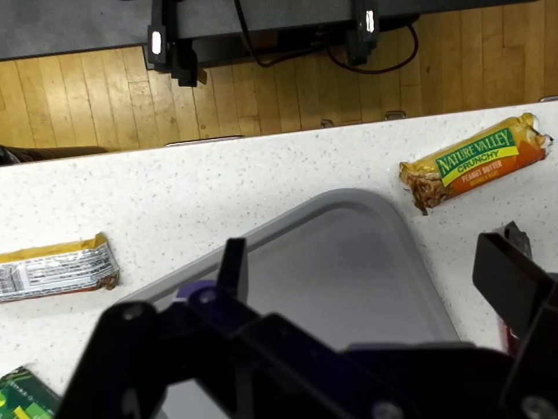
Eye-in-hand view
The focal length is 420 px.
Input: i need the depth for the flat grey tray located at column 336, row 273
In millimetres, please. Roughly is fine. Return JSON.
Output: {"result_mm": 393}
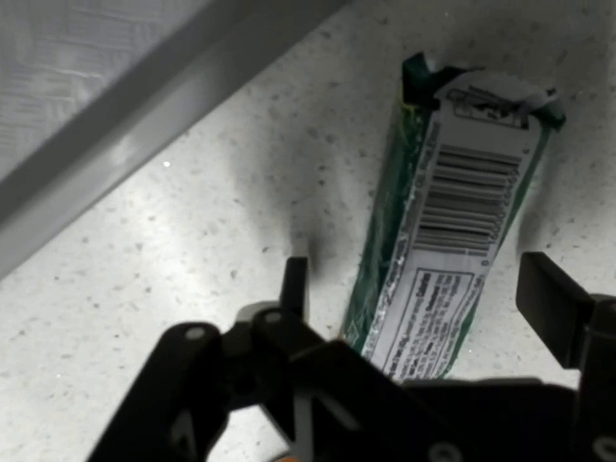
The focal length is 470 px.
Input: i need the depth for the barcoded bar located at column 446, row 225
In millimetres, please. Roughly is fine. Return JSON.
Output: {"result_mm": 133}
